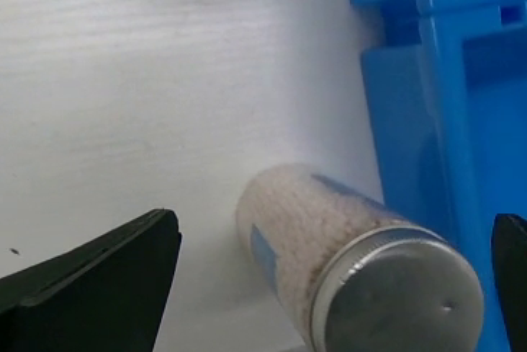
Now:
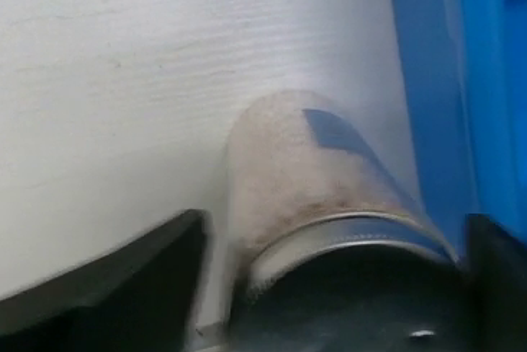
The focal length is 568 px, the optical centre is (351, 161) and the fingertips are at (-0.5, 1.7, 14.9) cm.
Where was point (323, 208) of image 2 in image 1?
[361, 229]
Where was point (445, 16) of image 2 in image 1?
[425, 100]
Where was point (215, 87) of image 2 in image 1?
[227, 163]
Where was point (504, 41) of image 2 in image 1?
[469, 115]
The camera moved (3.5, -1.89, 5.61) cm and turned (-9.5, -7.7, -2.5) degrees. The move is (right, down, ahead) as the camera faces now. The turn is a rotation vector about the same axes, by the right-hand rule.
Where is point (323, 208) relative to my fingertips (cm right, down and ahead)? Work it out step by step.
In image 1: (361, 229)
Lens distortion: small
Without the rotation = (361, 229) rotated by (9.5, 7.7, 2.5) degrees = (437, 137)
Shift in x = 437 - 323 = 114 px
Pixels from centre = 437 - 351 = 86 px
Depth = (focal length * move right - pixels from centre * move ahead) / shift = (568 * 3.5 - 86 * 5.61) / 114 = (1988 - 482.46) / 114 = 1505.54 / 114 = 13.2 cm
Right of the camera = (x - centre x) * depth / focal length = (323 - 351) * 13.2 / 568 = -0.7 cm
Down from the camera = (y - centre y) * depth / focal length = (208 - 161) * 13.2 / 568 = 1.1 cm
From the fingertips = (right, down, depth) - fingertips = (-0.7, 1.1, 13.2) - (-0.5, 1.7, 14.9) = (-0.2, -0.6, -1.7) cm
Between the fingers? maybe
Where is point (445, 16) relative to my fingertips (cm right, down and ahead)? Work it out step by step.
In image 1: (425, 100)
Lens distortion: small
Without the rotation = (425, 100) rotated by (9.5, 7.7, 2.5) degrees = (513, 4)
Shift in x = 513 - 445 = 68 px
Pixels from centre = 513 - 351 = 162 px
Depth = (focal length * move right - pixels from centre * move ahead) / shift = (568 * 3.5 - 162 * 5.61) / 68 = (1988 - 908.82) / 68 = 1079.18 / 68 = 15.9 cm
Right of the camera = (x - centre x) * depth / focal length = (445 - 351) * 15.9 / 568 = 2.6 cm
Down from the camera = (y - centre y) * depth / focal length = (16 - 161) * 15.9 / 568 = -4.1 cm
From the fingertips = (right, down, depth) - fingertips = (2.6, -4.1, 15.9) - (-0.5, 1.7, 14.9) = (3.1, -5.8, 1.0) cm
Between the fingers? no
